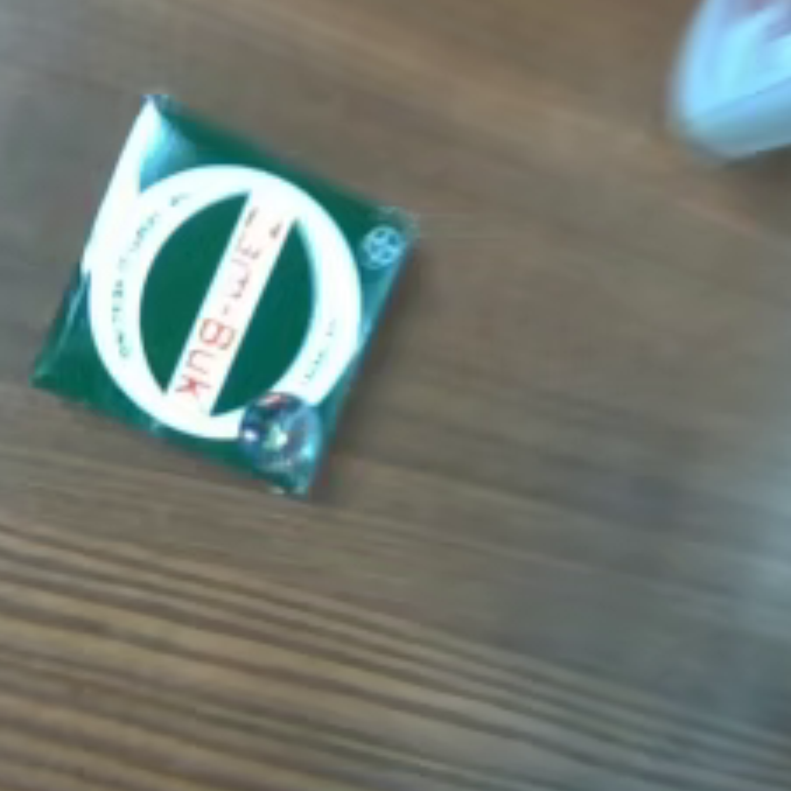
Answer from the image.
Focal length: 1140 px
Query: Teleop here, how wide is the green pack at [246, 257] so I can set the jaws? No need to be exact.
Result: 6 cm.
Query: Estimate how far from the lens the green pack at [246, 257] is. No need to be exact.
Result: 23 cm.
